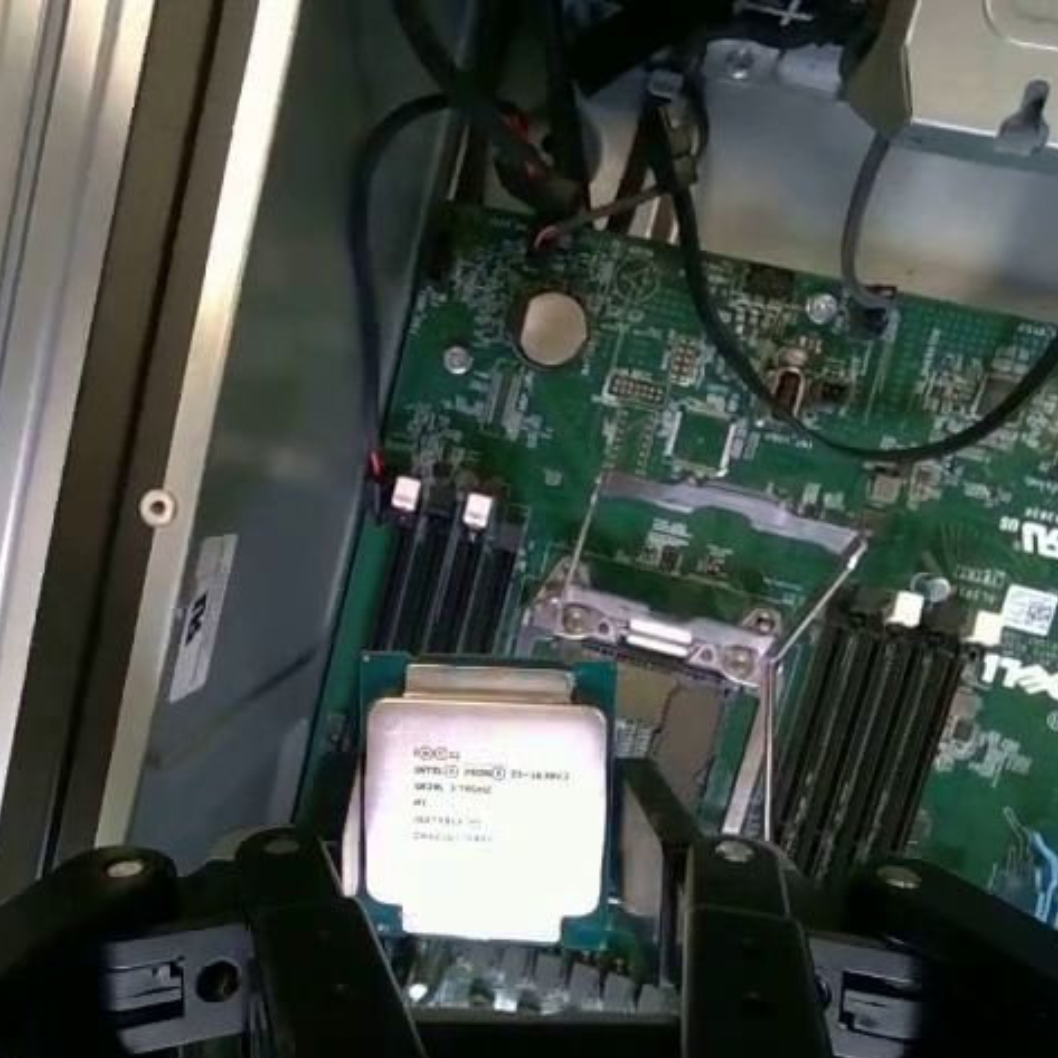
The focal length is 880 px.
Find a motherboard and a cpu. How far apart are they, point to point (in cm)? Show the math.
Motherboard: at (647, 381), depth ~ 24.9 cm
Cpu: at (482, 810), depth ~ 14.0 cm
Gap in the image plane ~ 10.4 cm
Depth gap = 24.9 - 14.0 = 10.9 cm
Straight-line distance = sqrt(gap in the image plane**2 + depth gap**2) = sqrt(10.4**2 + 10.9**2) = 15.1 cm
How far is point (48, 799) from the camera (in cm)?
11.8
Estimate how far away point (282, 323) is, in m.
0.164
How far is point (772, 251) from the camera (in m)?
0.253
